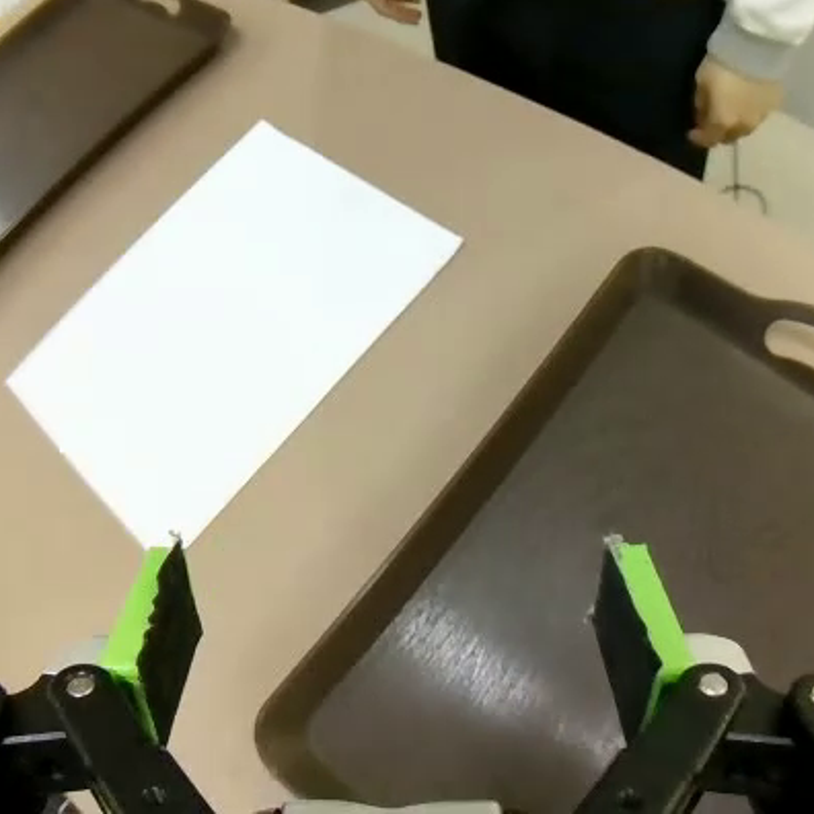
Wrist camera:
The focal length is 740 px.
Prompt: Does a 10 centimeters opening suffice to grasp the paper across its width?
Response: No

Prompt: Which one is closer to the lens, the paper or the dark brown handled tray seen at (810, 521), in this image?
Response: dark brown handled tray

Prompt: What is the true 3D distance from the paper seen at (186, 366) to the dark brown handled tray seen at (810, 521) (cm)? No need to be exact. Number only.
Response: 42

